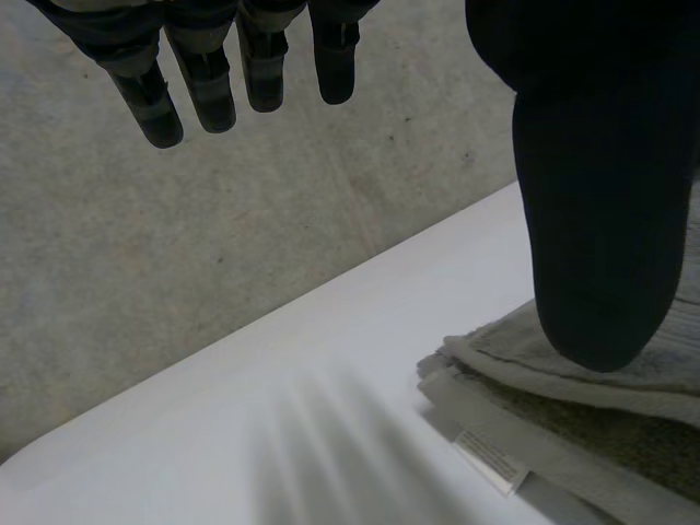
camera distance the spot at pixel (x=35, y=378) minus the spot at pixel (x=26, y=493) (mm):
122
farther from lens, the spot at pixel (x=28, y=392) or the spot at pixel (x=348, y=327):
spot at pixel (x=28, y=392)
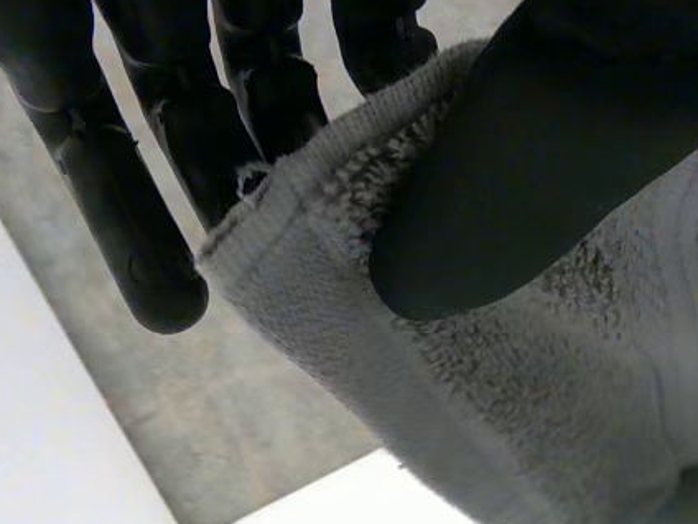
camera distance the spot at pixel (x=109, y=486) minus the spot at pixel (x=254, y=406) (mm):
-90
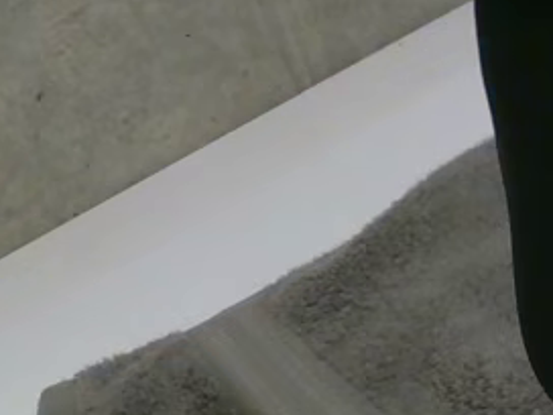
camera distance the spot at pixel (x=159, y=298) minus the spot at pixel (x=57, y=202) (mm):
-204
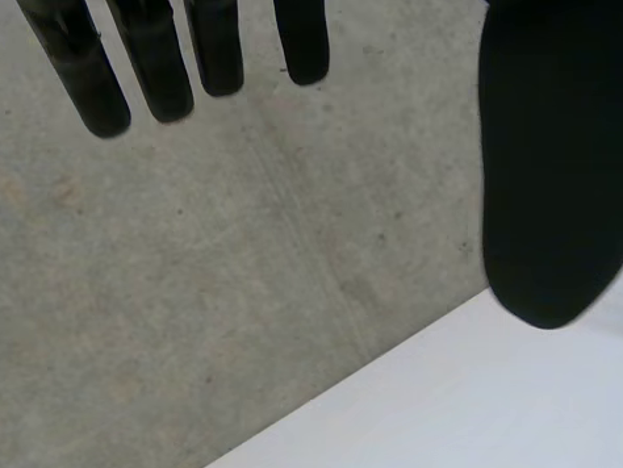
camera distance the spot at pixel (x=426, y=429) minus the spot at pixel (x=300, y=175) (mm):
-159
